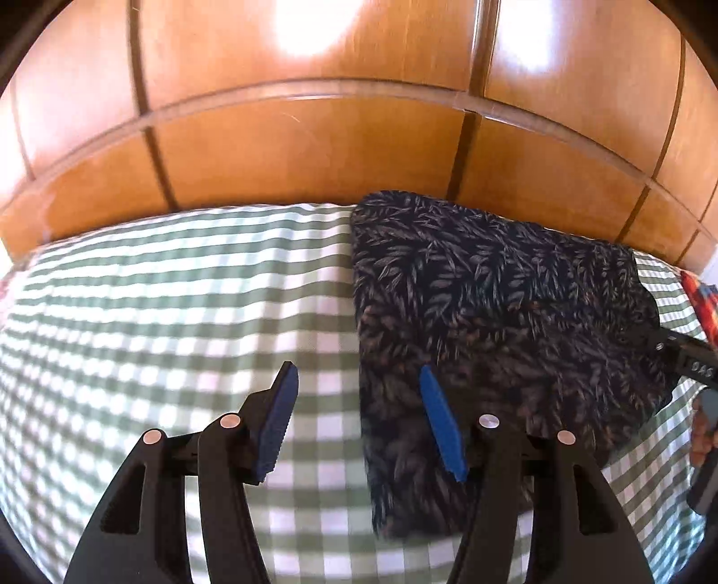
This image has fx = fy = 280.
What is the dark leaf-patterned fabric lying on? A checked sheet
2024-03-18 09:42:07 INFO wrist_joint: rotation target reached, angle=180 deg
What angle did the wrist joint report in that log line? The wrist joint reported an angle of 180 degrees.
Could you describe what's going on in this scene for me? A dark cloth with a leafy print is spread on a green-and-white checked sheet, in front of shiny brown wooden panels. Black gripper jaws with blue pads reach in from the bottom. At the right edge, part of a hand is visible beside another black device.
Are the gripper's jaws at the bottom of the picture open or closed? The jaws are open, with a gap between them.
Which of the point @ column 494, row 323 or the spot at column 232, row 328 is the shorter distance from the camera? The point @ column 494, row 323
